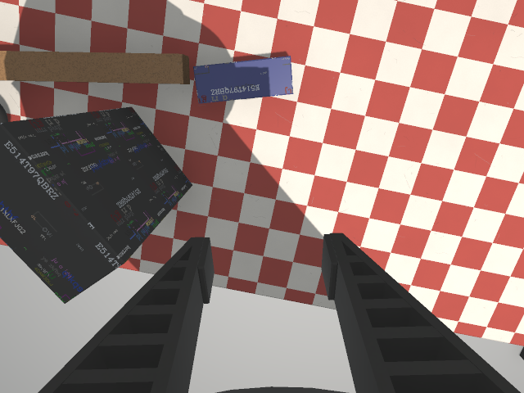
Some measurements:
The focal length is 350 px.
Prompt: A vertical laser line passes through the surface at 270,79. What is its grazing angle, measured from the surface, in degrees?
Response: 90

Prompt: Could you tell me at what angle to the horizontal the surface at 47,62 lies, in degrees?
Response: 0

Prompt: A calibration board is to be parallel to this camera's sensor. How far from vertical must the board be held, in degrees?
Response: 73

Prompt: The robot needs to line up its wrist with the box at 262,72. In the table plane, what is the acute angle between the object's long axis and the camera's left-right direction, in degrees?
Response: 6

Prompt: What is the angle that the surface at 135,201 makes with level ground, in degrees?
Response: 90

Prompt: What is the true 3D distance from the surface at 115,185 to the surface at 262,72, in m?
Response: 0.136

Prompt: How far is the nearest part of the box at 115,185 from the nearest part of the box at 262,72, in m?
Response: 0.049

